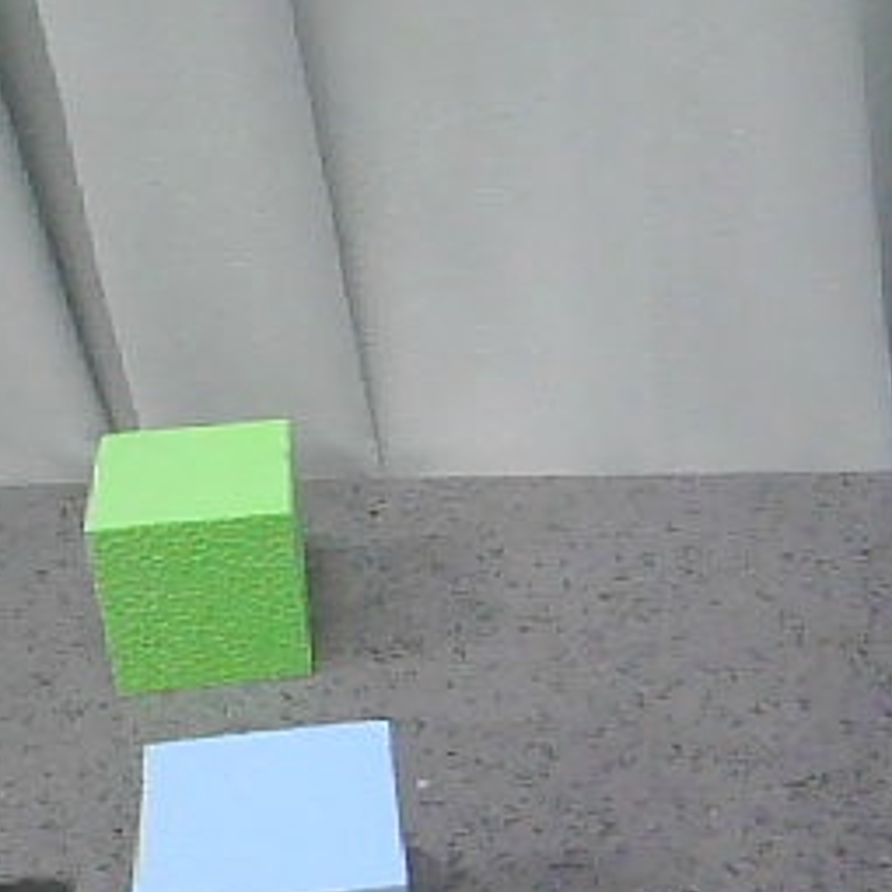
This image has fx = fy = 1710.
**Tell me if the green cube is wider than 150 millimetres. (Y/N)**
N

